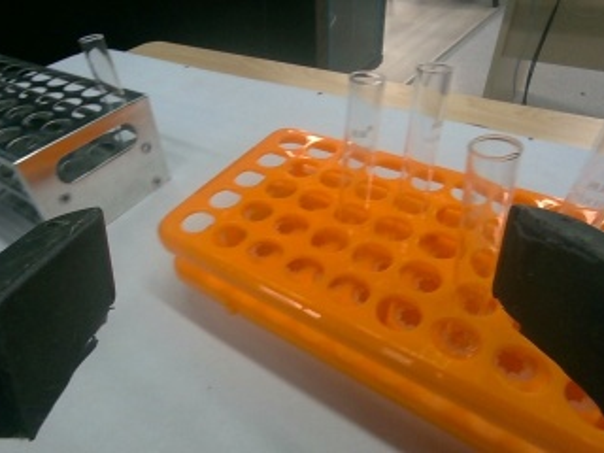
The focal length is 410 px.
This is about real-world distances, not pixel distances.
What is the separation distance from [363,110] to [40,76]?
11.47 inches

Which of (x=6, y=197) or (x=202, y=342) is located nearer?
(x=202, y=342)

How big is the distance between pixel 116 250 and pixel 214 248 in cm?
11.0

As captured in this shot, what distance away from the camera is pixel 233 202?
246 mm

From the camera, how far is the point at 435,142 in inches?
7.65

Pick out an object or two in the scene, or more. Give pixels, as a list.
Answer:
- clear glass tubes (425,106)

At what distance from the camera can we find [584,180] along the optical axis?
0.16 metres

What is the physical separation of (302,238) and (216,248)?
1.68 inches

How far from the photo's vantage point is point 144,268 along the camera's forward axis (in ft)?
0.84

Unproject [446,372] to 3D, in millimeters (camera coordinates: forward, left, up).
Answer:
(148, -51, -52)

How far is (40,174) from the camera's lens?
23.6 cm

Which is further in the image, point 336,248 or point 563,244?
point 336,248

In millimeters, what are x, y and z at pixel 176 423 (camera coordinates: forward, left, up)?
(183, 57, -90)

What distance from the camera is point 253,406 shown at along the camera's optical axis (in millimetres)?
188

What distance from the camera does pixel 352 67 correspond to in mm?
1805

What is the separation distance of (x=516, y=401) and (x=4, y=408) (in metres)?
0.14

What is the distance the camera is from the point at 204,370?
202mm
